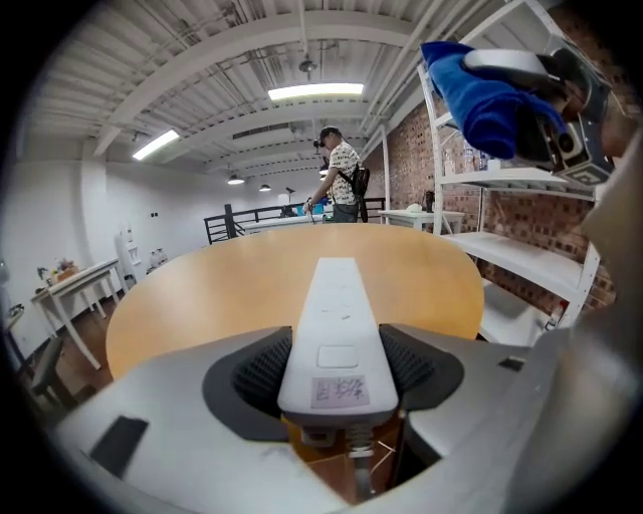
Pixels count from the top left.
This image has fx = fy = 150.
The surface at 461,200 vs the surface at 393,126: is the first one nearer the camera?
Yep

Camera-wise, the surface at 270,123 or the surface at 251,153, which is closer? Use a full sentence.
Checking the surface at 270,123 against the surface at 251,153, the one with less depth is the surface at 270,123.

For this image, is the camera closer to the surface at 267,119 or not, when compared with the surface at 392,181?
Yep

